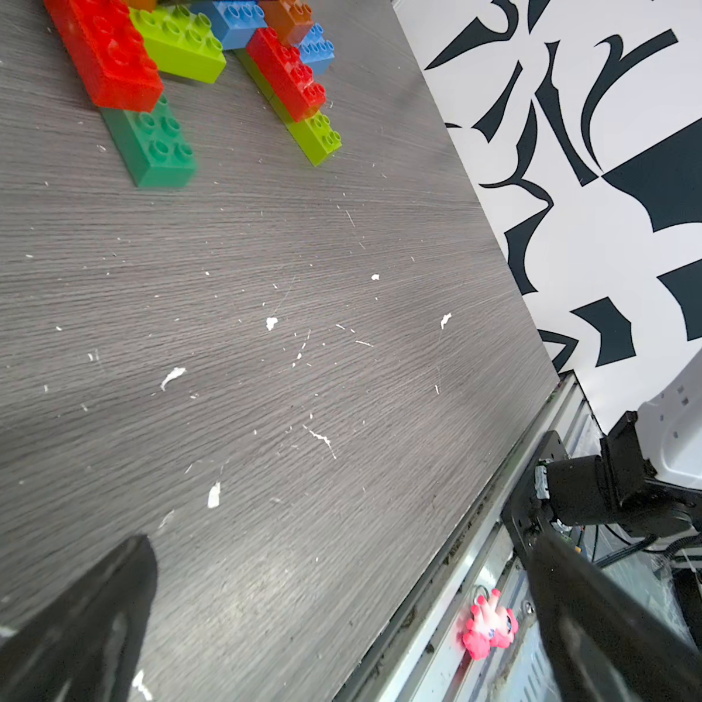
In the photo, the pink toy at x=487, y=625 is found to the right of the gripper.
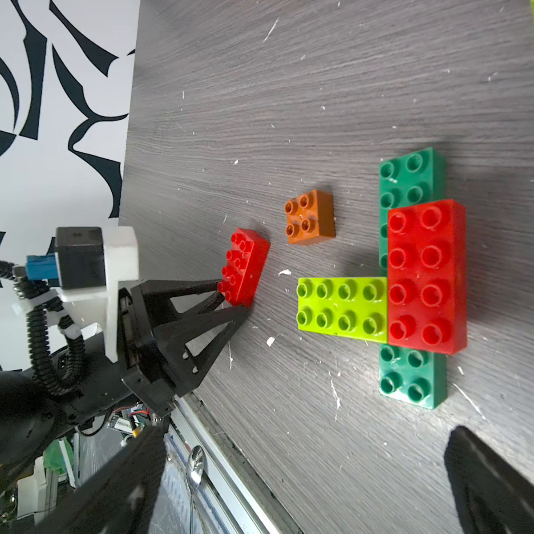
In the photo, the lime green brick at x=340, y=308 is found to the right of the gripper.
